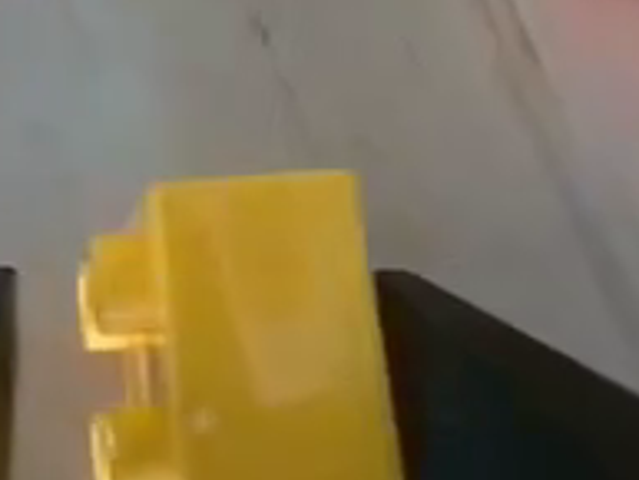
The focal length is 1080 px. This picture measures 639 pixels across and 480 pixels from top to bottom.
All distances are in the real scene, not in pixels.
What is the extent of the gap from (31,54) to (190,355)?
0.052m

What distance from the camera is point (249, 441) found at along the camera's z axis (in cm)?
9.3

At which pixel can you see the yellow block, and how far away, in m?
[253, 355], 0.094 m

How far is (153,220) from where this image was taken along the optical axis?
9.5cm

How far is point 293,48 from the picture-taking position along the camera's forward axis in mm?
136

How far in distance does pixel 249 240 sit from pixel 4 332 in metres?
0.023

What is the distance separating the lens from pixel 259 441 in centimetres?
9.3

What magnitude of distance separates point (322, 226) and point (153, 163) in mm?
37

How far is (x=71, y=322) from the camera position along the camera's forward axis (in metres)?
0.122

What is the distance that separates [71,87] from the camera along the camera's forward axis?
0.416 feet

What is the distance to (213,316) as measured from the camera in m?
0.094

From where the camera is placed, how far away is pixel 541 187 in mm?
142

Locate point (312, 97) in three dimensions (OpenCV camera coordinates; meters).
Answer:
(-0.001, -0.018, 0.135)

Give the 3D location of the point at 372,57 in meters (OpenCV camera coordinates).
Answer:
(0.006, -0.023, 0.139)
